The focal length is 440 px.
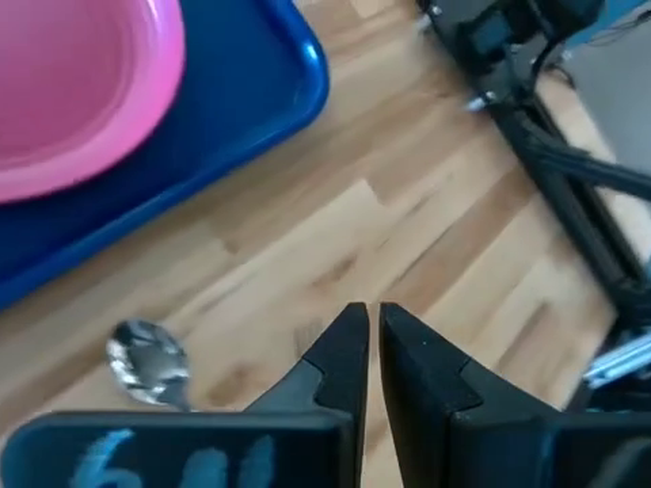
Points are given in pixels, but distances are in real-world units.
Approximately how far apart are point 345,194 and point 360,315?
0.975 feet

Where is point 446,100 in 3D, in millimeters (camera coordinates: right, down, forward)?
(133, -156, 476)

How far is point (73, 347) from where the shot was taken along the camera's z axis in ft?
0.899

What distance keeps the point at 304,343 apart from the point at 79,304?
0.517ft

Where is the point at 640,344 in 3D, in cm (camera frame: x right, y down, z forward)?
(35.2, 11.3, 47.5)

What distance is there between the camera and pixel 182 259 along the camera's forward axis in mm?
315

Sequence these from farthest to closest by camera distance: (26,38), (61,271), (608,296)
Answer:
1. (608,296)
2. (26,38)
3. (61,271)

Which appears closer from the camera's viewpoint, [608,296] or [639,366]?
[639,366]

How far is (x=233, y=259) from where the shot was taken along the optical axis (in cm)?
33.2

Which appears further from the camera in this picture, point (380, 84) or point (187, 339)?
point (380, 84)

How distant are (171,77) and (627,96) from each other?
9.593ft

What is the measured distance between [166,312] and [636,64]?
3226 mm

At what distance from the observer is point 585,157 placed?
1.525 feet

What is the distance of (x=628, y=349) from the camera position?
0.479 meters

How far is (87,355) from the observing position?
0.276 m

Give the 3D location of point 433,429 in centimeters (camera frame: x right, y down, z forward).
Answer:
(1.6, 2.8, 6.5)

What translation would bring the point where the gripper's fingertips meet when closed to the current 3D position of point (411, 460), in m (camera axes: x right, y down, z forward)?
(0.003, 0.019, -0.031)

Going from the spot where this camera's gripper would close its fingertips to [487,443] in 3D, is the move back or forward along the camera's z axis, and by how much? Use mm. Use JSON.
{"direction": "back", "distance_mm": 61}

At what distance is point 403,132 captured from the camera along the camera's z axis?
1.437 feet

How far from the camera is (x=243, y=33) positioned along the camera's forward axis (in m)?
0.381

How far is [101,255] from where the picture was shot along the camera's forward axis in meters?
0.293

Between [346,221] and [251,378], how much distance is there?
0.501 feet

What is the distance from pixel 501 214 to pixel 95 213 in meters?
0.390

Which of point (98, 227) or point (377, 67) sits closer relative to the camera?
point (98, 227)

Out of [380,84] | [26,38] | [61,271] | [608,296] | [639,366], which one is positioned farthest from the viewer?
[608,296]

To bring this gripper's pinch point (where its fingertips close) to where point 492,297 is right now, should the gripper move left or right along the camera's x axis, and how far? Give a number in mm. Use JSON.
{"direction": "right", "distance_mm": 158}

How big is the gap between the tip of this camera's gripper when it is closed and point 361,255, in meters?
0.275
